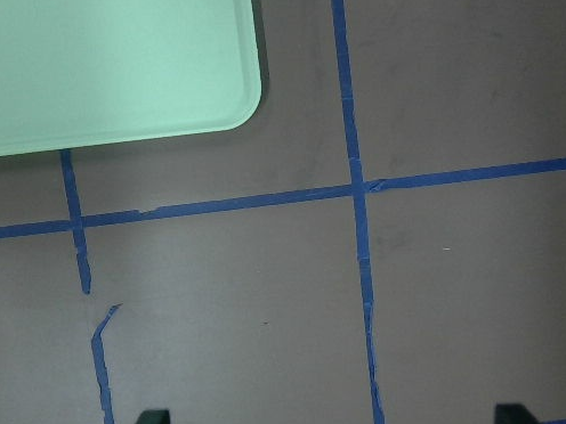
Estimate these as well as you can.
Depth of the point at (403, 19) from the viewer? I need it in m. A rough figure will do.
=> about 0.44 m
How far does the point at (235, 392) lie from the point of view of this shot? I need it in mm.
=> about 482 mm
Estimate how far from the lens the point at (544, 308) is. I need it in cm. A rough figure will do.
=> about 47 cm
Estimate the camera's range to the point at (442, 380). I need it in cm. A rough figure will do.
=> about 48 cm
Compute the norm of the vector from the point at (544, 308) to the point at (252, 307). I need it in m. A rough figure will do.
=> about 0.26 m
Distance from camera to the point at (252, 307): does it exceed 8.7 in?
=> yes
